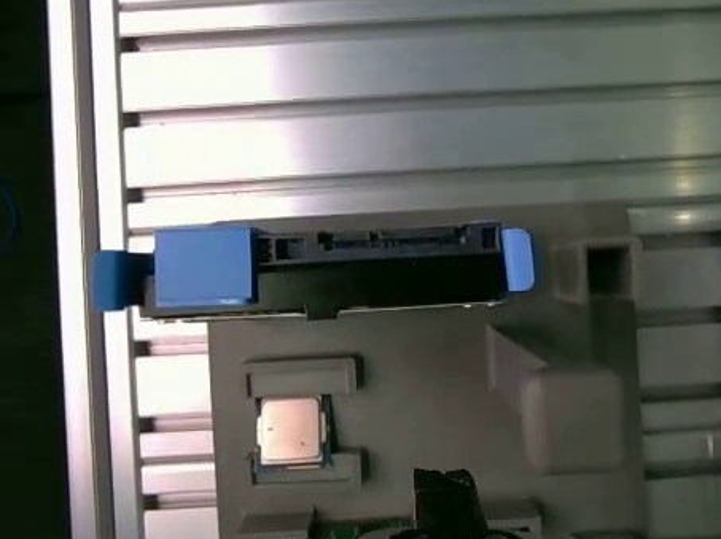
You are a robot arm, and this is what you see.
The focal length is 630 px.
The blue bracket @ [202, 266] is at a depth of 6.7 inches.
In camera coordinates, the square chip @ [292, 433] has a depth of 12.4 inches.
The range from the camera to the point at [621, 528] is 12.4 inches.
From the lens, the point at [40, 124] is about 45.5 inches away.
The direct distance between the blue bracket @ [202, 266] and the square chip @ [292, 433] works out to 6.5 inches.
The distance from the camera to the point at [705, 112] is 12.4 inches.
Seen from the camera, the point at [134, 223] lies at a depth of 13.2 inches.
